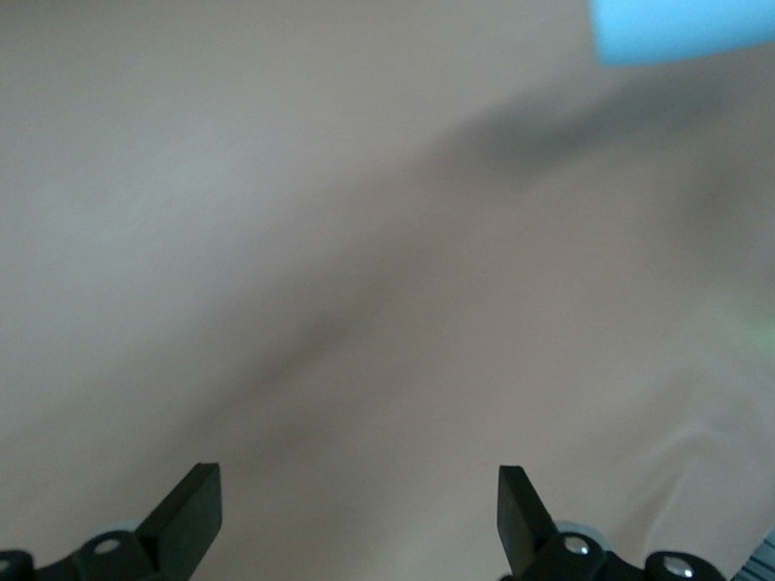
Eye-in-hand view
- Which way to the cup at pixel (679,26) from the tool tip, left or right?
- right
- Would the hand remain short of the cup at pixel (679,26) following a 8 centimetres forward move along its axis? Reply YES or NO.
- YES
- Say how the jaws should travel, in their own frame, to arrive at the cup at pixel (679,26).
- 18.9 centimetres to the right, 21.8 centimetres up, 14.5 centimetres forward
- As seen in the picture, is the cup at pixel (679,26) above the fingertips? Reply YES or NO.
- YES
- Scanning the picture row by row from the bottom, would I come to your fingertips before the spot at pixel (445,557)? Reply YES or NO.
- NO
